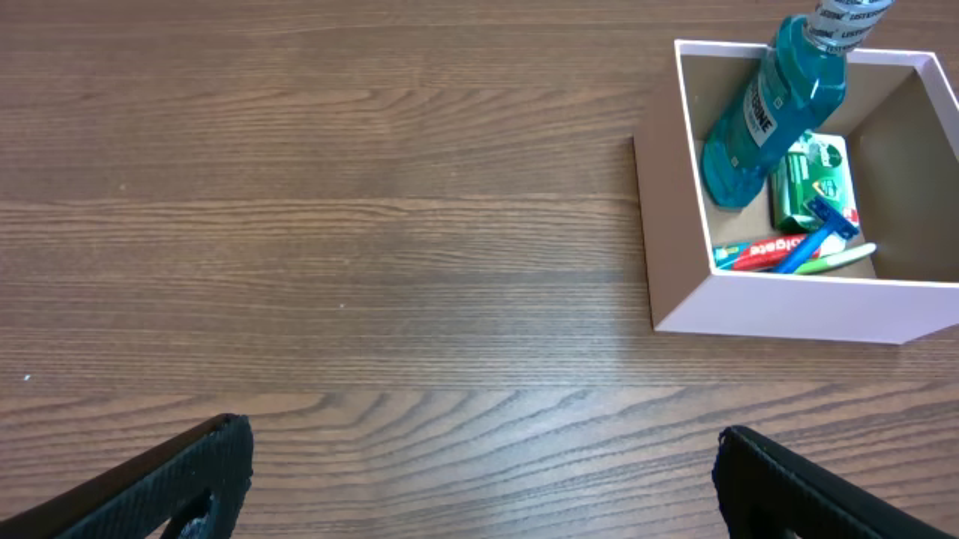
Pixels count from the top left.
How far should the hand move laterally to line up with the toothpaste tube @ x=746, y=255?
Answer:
right 0.201 m
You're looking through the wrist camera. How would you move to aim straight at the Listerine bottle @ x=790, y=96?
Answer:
right 0.194 m; up 0.037 m
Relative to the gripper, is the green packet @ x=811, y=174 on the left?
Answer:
no
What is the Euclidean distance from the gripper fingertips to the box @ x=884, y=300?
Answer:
approximately 0.303 m
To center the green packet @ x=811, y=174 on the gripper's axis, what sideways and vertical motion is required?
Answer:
right 0.264 m; down 0.028 m
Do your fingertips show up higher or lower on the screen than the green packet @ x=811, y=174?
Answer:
lower
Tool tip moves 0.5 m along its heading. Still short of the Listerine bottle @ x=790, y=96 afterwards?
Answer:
no
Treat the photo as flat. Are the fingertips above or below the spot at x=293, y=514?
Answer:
above
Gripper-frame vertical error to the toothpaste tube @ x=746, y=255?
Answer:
down 0.079 m
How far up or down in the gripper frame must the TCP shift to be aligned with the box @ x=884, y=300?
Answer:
down 0.068 m
